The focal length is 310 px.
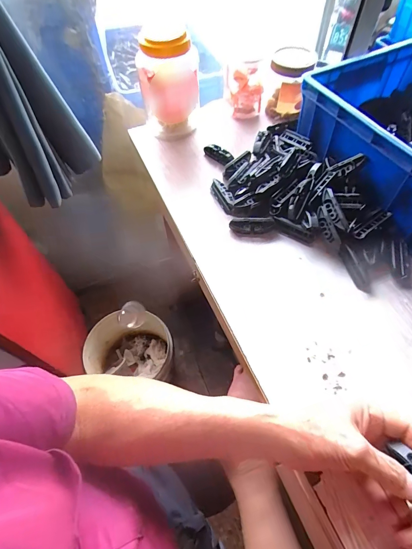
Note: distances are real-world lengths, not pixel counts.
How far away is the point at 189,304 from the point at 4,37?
92.8 centimetres

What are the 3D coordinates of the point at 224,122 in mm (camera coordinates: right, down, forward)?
(38, -321, 647)

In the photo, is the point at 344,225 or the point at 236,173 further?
the point at 236,173

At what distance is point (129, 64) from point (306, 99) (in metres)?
0.971

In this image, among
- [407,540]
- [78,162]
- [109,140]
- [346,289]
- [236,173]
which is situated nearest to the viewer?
[407,540]

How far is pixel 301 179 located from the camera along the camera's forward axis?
1.597 feet

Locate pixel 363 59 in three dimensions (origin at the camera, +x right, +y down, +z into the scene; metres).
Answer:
(0.268, -0.365, 0.522)

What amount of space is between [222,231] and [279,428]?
0.311m

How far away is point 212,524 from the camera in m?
0.896

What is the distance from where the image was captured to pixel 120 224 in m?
1.257

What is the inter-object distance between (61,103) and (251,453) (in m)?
0.720

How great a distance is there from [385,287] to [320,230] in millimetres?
120

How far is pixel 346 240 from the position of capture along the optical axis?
0.440 metres

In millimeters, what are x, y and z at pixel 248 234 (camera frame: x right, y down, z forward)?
(66, -63, 482)

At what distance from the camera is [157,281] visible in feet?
4.198

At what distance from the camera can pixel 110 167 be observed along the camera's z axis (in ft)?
3.577

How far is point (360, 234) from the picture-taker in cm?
43.8

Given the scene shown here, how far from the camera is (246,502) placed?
17.98 inches

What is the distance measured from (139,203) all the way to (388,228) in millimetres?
1016

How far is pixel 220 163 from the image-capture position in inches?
22.64

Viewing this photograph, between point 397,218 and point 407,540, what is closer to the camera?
point 407,540

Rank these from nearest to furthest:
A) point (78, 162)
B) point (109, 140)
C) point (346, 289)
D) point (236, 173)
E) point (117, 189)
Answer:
point (346, 289)
point (236, 173)
point (78, 162)
point (109, 140)
point (117, 189)

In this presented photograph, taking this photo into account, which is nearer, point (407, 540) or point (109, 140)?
point (407, 540)
